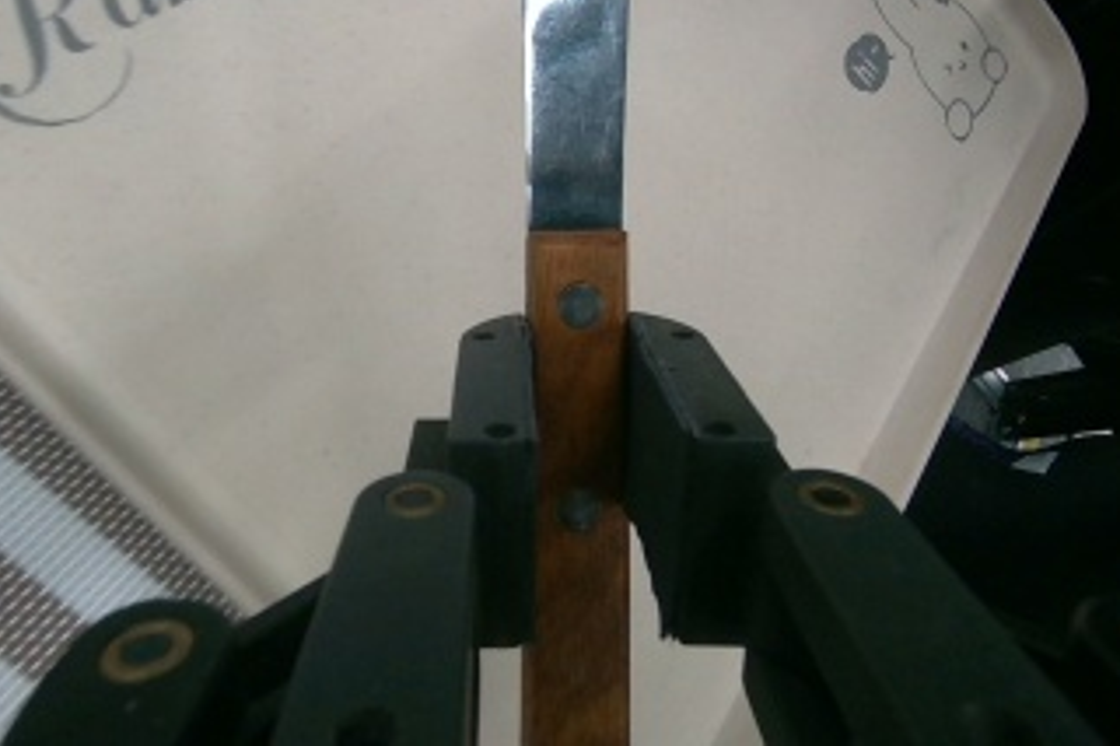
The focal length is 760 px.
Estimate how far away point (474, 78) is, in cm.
19.3
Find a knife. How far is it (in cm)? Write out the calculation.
Location: (568, 509)
Edges: (533, 325), (624, 325)
Size in the image = 624 − 533 = 91 px
True size ≈ 1.1 cm
Distance from the camera = focal length × true size / size in the image = 760 × 1.1 / 91 = 9.2 cm
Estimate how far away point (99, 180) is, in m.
0.147
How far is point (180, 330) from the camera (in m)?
0.147
